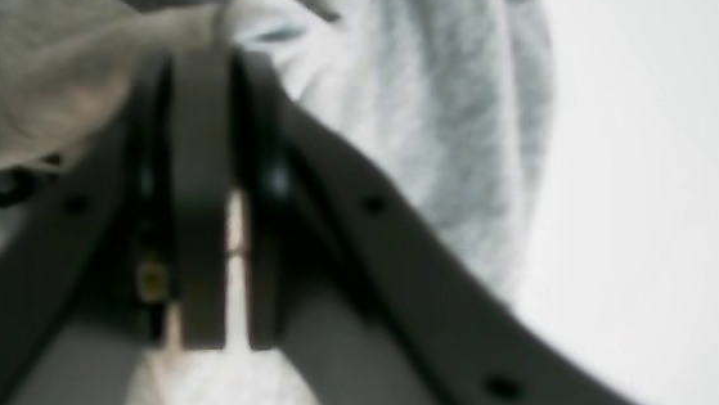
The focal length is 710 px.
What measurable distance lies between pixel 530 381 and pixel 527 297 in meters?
0.304

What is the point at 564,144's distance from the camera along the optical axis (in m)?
0.378

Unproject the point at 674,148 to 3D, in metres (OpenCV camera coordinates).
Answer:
(0.156, -0.029, 0.394)

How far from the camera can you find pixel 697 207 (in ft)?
1.287

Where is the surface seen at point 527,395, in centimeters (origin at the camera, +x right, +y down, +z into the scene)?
(1.3, 1.6, 6.4)

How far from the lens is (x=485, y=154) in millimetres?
338

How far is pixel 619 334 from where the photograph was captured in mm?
374

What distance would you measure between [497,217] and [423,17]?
9.7cm

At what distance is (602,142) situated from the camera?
0.384 m

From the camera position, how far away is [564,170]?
0.377 m

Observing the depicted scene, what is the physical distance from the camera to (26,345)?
0.061 metres

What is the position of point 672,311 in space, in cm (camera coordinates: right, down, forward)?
(14.7, 5.1, 38.2)

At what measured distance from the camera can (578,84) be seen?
0.385 m

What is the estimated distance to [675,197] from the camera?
15.37 inches
